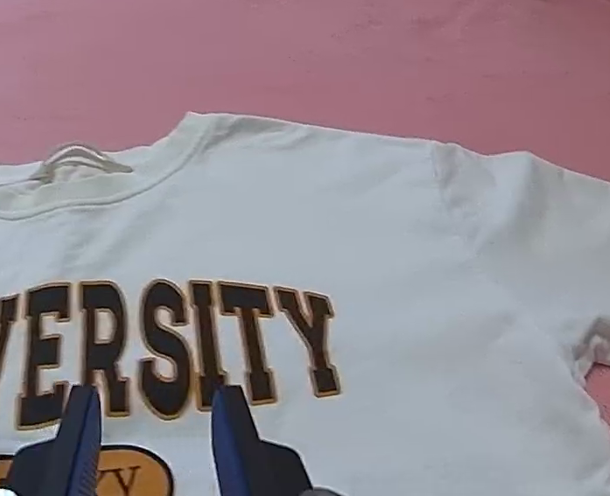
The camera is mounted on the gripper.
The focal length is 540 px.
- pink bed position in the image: x=241, y=10
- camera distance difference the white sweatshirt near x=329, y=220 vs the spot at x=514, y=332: 2.2 inches.
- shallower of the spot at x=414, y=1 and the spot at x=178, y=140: The spot at x=178, y=140.
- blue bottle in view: No.
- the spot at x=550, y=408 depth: 9.0 inches.
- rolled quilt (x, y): Not in the image.
